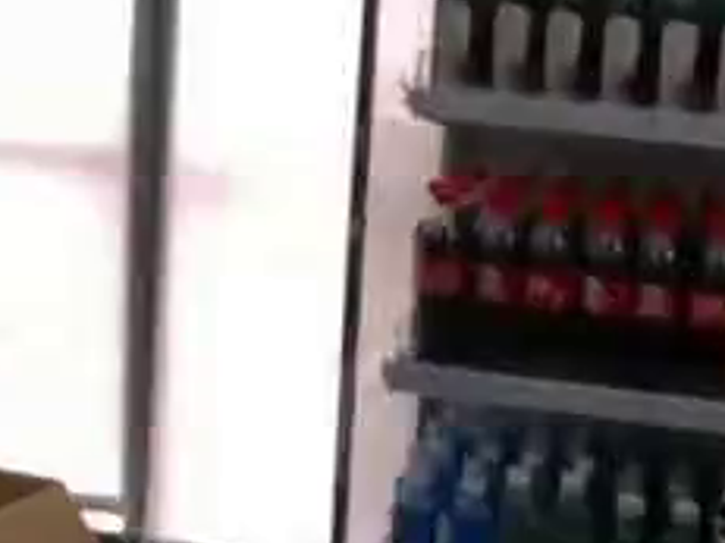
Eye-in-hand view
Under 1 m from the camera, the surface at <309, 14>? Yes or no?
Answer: no
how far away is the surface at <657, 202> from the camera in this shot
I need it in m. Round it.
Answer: It's 1.4 m away.
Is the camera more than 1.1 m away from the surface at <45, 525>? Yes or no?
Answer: yes
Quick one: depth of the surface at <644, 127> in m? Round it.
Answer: The camera is 1.3 m from the surface at <644, 127>.
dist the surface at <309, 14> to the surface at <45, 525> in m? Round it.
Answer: It comes to 1.1 m.
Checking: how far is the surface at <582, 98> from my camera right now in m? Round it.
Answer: 1.3 m.
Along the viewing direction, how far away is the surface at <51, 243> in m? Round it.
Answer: Approximately 2.3 m.
